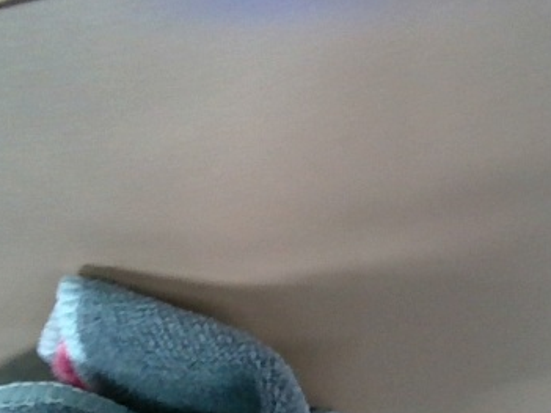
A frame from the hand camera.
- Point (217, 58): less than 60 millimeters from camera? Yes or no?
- no
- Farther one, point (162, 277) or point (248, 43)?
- It's point (162, 277).
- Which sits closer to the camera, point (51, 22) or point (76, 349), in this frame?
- Point (51, 22) is closer to the camera.
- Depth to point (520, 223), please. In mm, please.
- Roughly 150 millimeters from the viewpoint.
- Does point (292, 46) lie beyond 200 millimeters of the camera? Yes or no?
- no
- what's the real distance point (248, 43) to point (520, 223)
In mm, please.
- About 80 millimeters apart.
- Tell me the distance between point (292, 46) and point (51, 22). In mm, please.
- My estimate is 51 millimeters.
